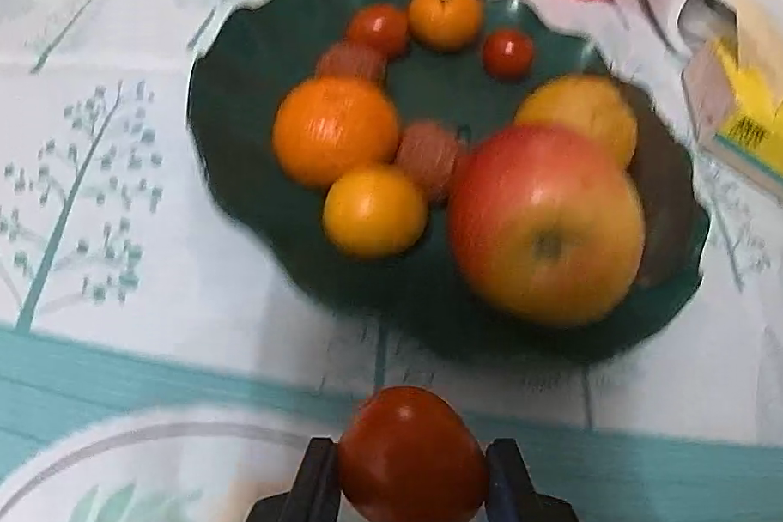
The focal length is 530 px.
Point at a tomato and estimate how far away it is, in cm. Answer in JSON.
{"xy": [411, 464], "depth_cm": 10.8}
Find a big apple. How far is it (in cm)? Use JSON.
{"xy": [546, 221], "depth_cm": 15.4}
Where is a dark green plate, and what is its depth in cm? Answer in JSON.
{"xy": [234, 118], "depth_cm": 18.7}
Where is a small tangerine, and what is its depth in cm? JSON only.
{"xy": [446, 13], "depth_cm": 23.9}
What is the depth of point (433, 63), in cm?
25.5
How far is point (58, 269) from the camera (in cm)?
16.3
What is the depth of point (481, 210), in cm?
16.0
